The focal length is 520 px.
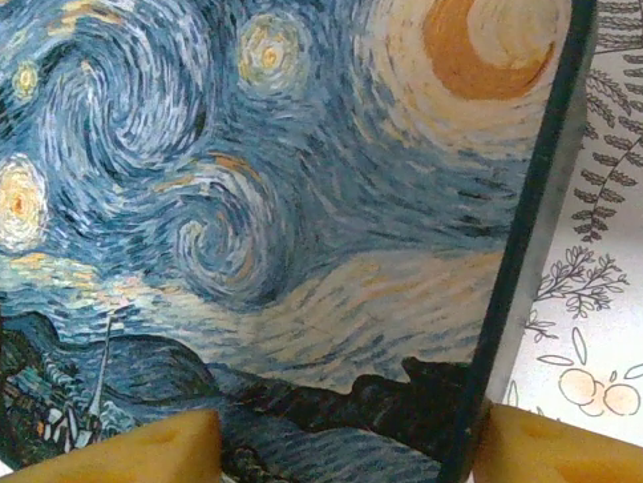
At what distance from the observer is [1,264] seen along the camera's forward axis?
12.3 centimetres

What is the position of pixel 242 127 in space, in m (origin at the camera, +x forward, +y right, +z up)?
(0.089, -0.013, 0.020)

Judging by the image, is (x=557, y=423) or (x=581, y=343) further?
(x=581, y=343)

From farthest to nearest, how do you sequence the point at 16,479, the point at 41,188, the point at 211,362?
the point at 41,188
the point at 211,362
the point at 16,479

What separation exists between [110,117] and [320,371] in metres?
0.07

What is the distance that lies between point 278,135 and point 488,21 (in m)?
0.04

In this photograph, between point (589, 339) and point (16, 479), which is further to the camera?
point (589, 339)

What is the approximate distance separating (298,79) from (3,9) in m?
0.09

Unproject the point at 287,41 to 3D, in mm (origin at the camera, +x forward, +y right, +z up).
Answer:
(85, -6, 33)

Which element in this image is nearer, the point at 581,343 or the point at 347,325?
the point at 347,325

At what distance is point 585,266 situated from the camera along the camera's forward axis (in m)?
0.13

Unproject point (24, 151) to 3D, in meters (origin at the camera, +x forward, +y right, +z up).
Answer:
(0.119, -0.067, 0.021)

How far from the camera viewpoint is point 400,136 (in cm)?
7.5

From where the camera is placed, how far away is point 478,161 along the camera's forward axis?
0.07 metres

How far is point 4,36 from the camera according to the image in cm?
12.3

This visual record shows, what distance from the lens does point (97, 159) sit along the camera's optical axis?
0.349 ft

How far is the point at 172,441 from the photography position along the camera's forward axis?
0.08m

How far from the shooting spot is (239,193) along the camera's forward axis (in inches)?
3.50

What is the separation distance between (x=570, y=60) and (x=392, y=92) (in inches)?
0.96

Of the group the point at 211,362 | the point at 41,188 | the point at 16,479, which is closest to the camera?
the point at 16,479

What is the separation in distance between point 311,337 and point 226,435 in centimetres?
2.6

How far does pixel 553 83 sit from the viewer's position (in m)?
0.06

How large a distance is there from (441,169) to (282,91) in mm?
30
